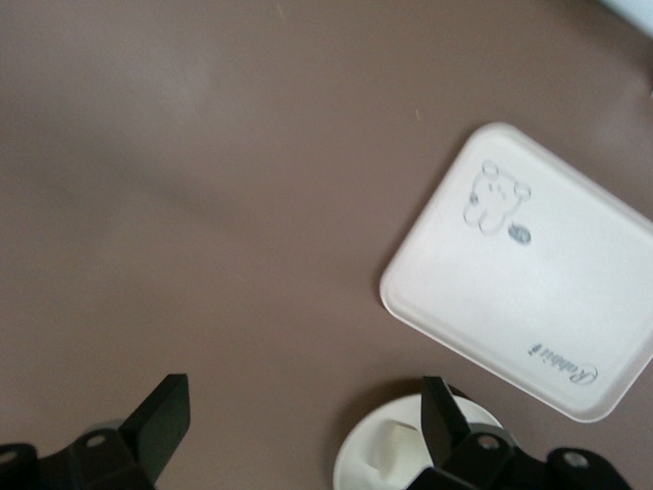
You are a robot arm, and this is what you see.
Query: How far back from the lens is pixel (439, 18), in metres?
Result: 0.372 metres
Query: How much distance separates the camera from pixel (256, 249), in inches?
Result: 15.8 inches
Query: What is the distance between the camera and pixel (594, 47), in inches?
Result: 15.1 inches
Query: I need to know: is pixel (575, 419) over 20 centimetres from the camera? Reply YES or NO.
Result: YES
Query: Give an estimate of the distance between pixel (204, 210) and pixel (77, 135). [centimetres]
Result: 13.8 centimetres
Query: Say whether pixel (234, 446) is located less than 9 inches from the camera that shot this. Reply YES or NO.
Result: NO
